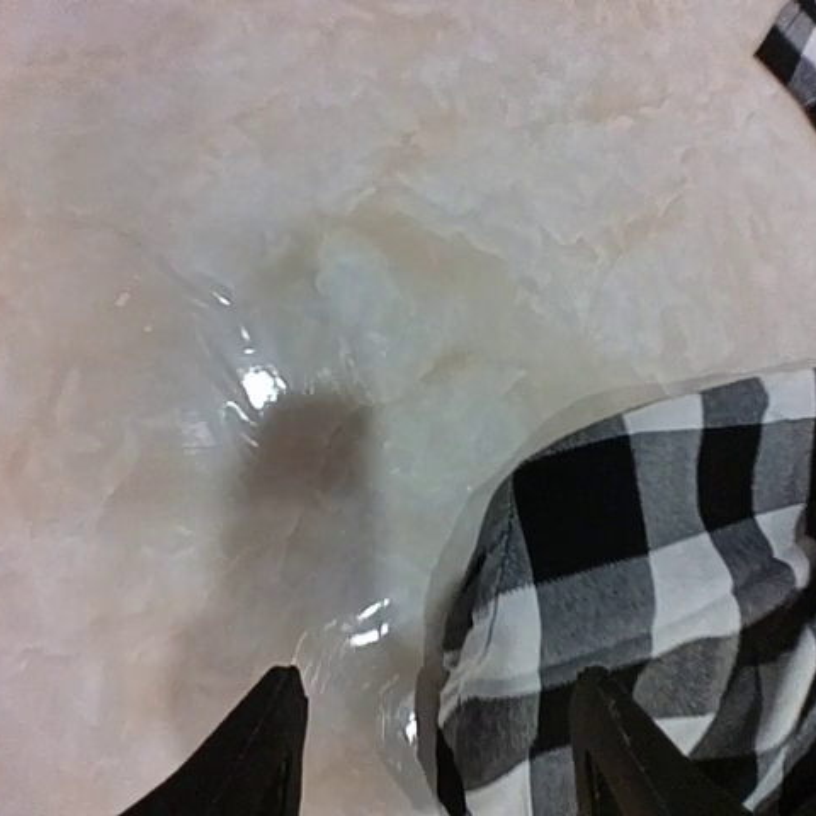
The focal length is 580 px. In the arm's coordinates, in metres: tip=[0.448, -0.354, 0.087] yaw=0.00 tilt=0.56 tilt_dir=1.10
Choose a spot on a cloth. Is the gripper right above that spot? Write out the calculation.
Cloth: at (759, 544)
Going straight down, the gripper lands at: (364, 581)
Offset right in the picture ≈ 0.155 m
Offset up in the picture ≈ 0.000 m
Picture right, in the arm's axes = (cos(yaw), sin(yaw)) = (cos(0.00), sin(0.00)) = (1.000, 0.000)
Picture up, in the arm's axes = (-sin(yaw), cos(yaw)) = (0.000, 1.000)
Move = offset right × picture right + offset up × picture up = 0.155 × (1.000, 0.000) + 0.000 × (0.000, 1.000) = (0.155, 0.000) m
New position = tip + move = (0.448, -0.354) + (0.155, 0.000) = (0.603, -0.354) m
Distance to move = √(0.155² + 0.000²) = 0.155 m
Lined up (within 0.02 m)? 0.155 ≥ 0.02, so no
